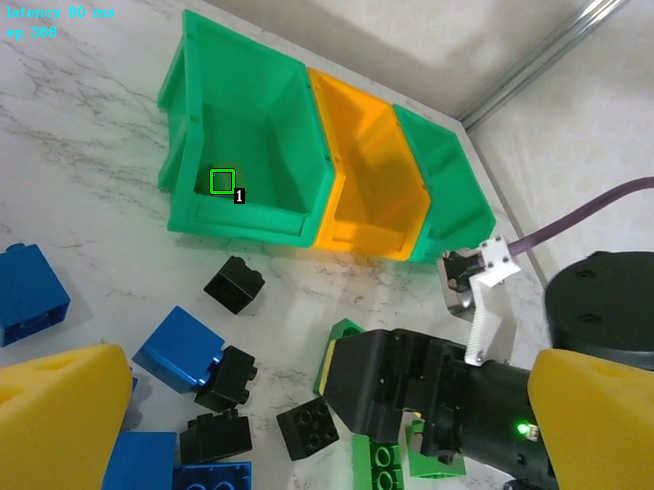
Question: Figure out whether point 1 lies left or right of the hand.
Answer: left

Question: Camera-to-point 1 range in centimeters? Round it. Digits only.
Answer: 33

